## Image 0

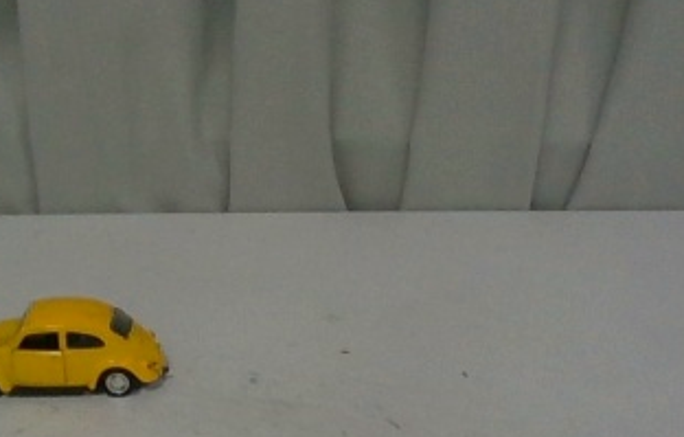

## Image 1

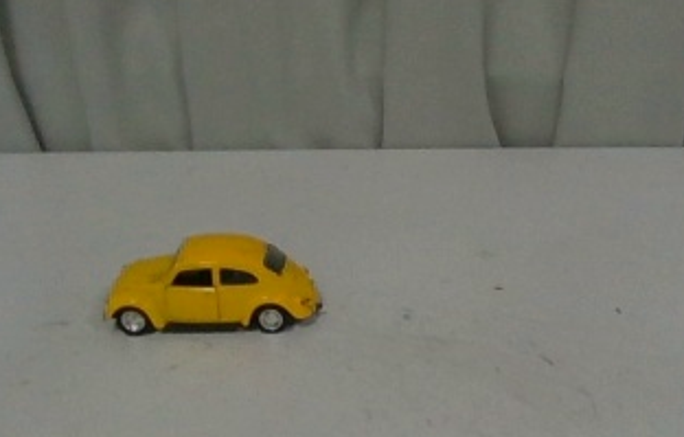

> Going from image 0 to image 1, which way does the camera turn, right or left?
Left.
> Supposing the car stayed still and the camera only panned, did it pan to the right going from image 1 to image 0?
Yes.
